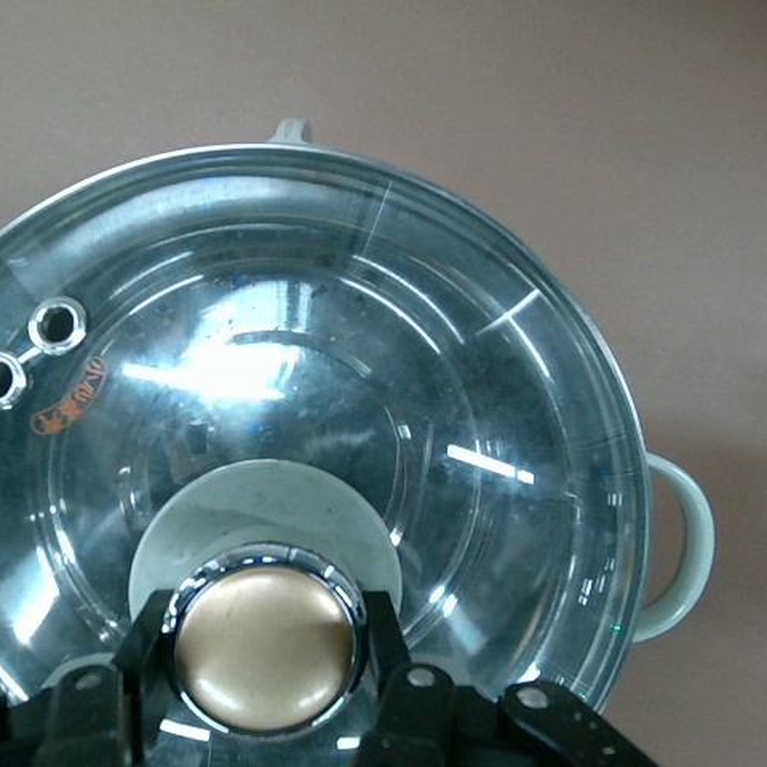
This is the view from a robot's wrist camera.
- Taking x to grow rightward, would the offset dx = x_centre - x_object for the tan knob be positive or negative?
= positive
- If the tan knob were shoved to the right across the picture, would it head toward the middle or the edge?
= the middle
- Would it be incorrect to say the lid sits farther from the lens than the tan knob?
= no
